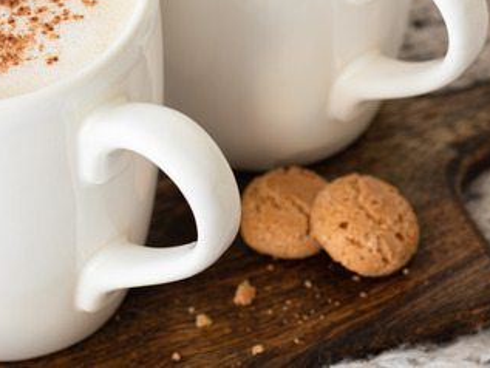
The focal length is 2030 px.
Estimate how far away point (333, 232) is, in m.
0.518
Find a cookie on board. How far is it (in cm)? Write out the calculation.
Position in the image: (365, 224)
Endpoints: (319, 192), (410, 257)
Apparent span = √((410 − 319)² + (257 − 192)²) = 112 px
Real span ≈ 2.9 cm
Distance = focal length × real span ÷ apparent span = 2030 × 2.9 ÷ 112 = 52.6 cm
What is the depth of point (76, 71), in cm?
46.1
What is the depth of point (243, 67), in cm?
52.3
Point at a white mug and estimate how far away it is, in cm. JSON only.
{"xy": [17, 170], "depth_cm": 46.0}
